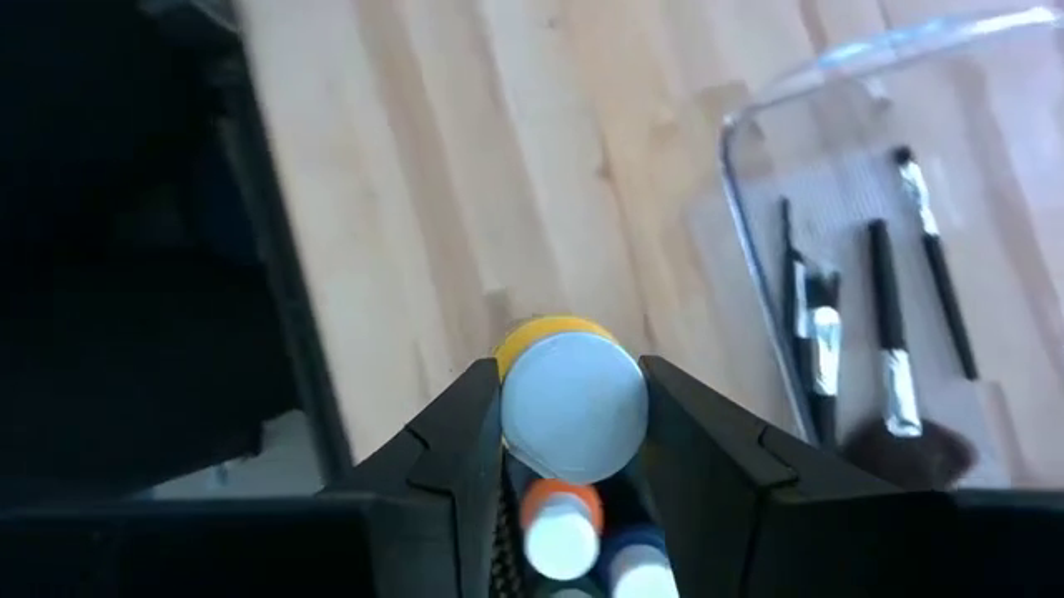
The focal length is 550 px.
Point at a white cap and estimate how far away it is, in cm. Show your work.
Pixel: (574, 384)
Endpoints: (574, 333), (574, 482)
Size in pixels = 482 − 333 = 149 px
Actual size ≈ 2.7 cm
Distance from the camera = focal length × actual size ÷ size in pixels = 550 × 2.7 ÷ 149 = 10.0 cm
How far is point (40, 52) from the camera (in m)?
0.490
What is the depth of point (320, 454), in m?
0.311
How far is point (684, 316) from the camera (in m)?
0.308
